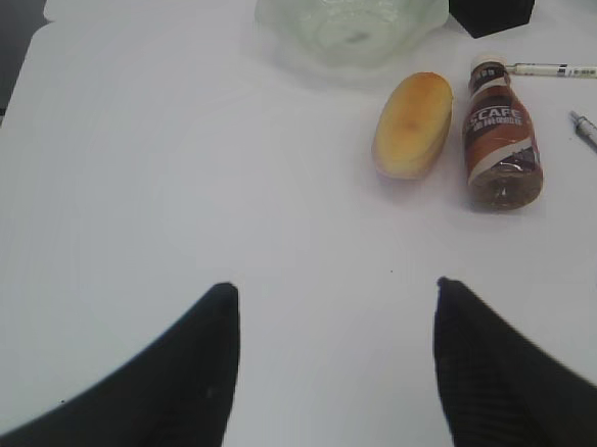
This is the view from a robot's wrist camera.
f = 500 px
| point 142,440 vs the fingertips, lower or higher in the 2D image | lower |
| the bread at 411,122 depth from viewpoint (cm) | 41 |
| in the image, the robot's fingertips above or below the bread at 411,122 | below |
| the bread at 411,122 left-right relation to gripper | right |
